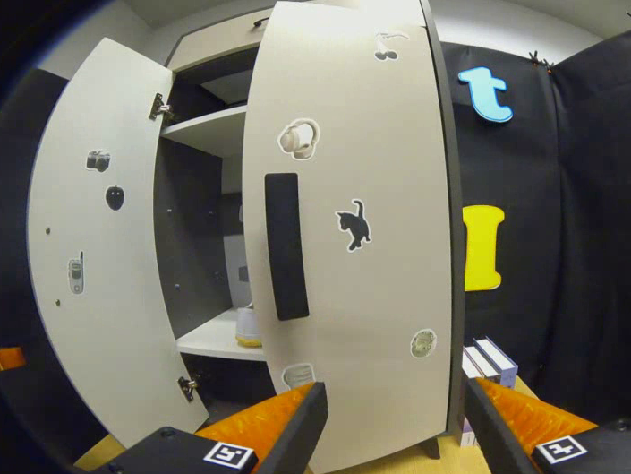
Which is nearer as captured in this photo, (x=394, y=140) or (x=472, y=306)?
(x=394, y=140)

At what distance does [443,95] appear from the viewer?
1.089ft

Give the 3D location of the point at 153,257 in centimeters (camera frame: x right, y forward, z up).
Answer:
(-29.9, 45.5, -3.4)

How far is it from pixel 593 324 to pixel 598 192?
49.8 centimetres

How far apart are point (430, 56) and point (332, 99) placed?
0.664 ft

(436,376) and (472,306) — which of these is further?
(472,306)

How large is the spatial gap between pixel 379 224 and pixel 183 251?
432 mm

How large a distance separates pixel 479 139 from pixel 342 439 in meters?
0.980

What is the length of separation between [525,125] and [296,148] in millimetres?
947

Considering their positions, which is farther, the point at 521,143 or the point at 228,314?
the point at 521,143

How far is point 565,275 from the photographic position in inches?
27.47

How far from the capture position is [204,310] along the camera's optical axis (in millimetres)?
598

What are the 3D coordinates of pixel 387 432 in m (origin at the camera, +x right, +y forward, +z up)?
(0.084, 0.321, -0.328)

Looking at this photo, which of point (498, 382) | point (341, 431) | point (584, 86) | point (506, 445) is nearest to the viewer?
point (506, 445)

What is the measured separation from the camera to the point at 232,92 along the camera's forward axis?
63.2 cm

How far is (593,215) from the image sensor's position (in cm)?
57.1

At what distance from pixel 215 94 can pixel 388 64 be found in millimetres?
500

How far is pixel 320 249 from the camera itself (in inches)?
11.88

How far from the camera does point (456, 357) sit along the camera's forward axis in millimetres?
343

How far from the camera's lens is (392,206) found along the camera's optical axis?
32.1cm

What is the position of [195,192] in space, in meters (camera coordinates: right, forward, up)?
(-0.281, 0.610, 0.117)

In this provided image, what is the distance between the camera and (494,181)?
76.9cm

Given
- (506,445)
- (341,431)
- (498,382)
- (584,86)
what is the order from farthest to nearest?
(584,86) → (498,382) → (341,431) → (506,445)
